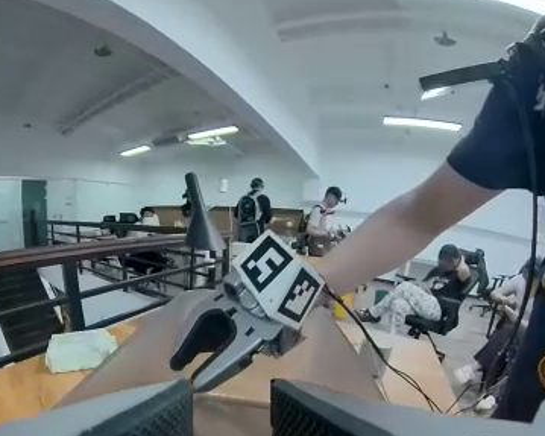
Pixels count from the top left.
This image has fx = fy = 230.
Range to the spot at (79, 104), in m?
about 3.75 metres
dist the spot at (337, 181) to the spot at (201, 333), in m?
about 5.15 metres
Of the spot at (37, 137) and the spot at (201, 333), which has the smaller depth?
the spot at (201, 333)
